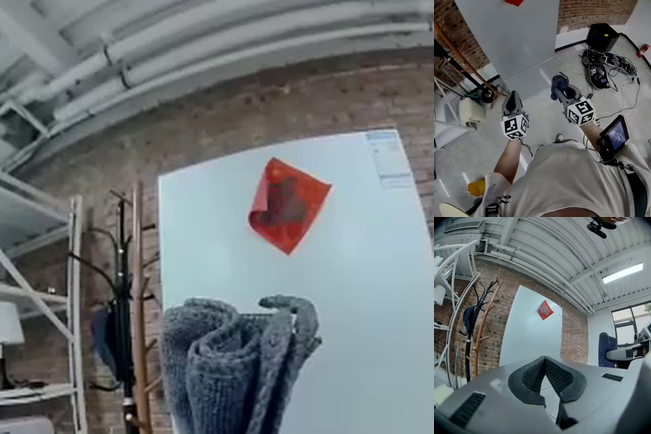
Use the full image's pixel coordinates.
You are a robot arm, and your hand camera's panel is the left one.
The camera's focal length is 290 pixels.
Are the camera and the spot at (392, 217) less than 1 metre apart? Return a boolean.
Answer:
True
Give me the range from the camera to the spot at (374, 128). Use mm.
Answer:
Around 1249 millimetres.
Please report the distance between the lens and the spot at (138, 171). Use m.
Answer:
Around 1.592 metres.
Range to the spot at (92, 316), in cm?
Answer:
Around 134.6 centimetres.
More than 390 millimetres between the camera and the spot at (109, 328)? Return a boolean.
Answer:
True
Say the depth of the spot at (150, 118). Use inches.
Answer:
Around 68.0 inches.
